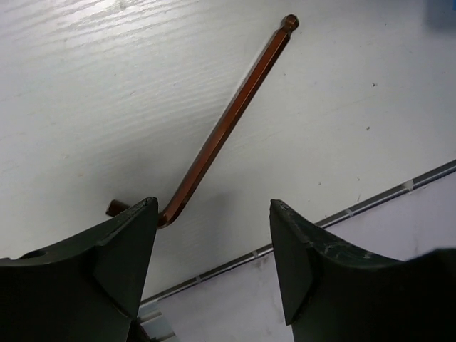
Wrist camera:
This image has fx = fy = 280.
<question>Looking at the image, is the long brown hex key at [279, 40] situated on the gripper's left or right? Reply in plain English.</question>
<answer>In this image, the long brown hex key at [279, 40] sits on the gripper's right.</answer>
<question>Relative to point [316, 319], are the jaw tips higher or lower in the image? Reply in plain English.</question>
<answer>The jaw tips are higher in the image.</answer>
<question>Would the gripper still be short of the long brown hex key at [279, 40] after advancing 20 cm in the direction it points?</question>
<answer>No</answer>
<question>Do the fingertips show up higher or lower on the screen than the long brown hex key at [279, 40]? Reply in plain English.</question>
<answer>The fingertips are lower in the image.</answer>
